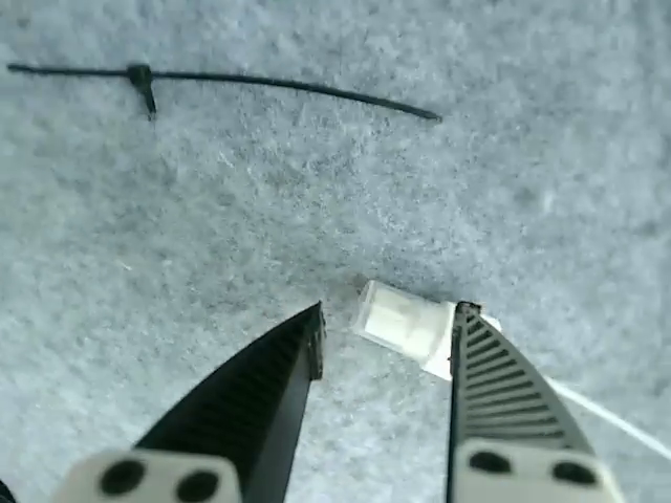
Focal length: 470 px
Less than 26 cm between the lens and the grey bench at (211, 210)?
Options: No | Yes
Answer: Yes
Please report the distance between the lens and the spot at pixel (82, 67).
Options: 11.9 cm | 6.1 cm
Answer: 11.9 cm
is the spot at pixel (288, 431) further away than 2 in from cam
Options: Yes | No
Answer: Yes
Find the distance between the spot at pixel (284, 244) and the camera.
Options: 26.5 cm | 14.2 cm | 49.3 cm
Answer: 14.2 cm
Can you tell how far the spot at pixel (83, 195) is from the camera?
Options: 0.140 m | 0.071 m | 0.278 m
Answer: 0.140 m
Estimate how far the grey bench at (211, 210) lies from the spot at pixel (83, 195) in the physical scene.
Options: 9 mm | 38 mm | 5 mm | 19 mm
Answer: 38 mm
